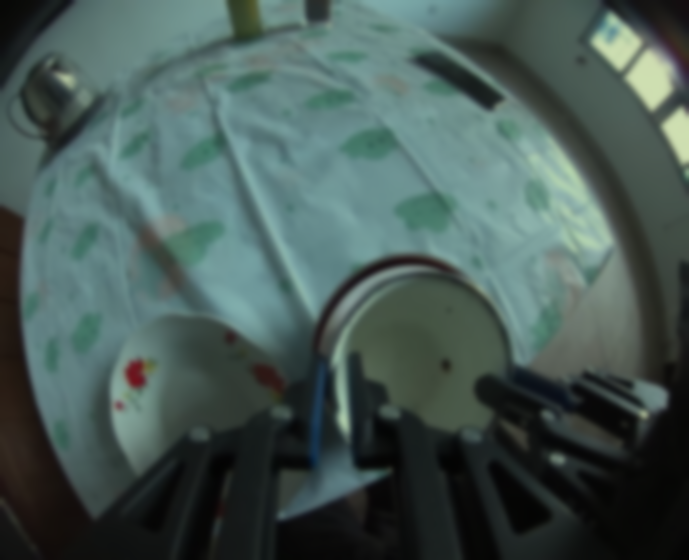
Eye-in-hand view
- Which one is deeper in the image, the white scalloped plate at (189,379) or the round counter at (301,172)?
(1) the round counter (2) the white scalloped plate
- 1
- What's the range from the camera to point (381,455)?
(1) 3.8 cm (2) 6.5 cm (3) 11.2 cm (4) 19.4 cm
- 2
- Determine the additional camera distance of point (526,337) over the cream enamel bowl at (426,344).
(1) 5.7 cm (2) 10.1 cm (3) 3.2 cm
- 1
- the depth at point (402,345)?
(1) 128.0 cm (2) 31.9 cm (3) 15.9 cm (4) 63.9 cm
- 3
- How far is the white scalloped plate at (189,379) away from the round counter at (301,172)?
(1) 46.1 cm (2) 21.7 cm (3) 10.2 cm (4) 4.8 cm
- 2
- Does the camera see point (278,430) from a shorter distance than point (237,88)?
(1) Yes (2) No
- 1
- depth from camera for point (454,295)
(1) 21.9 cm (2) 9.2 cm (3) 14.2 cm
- 3
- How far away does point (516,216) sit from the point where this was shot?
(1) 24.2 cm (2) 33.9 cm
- 1
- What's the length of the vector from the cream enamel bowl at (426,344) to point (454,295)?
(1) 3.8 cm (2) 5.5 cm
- 1
